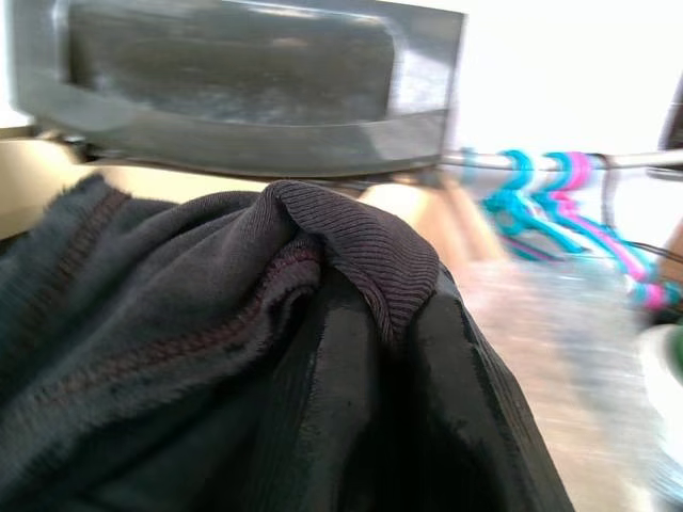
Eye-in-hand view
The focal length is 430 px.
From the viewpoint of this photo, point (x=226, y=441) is 7 centimeters away.
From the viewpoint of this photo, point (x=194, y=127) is 44 centimeters away.
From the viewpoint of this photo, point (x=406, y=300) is 7 centimeters away.
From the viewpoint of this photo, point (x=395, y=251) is 7 centimeters away.
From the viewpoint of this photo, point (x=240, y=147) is 43 centimeters away.
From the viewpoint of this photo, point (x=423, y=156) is 42 centimeters away.
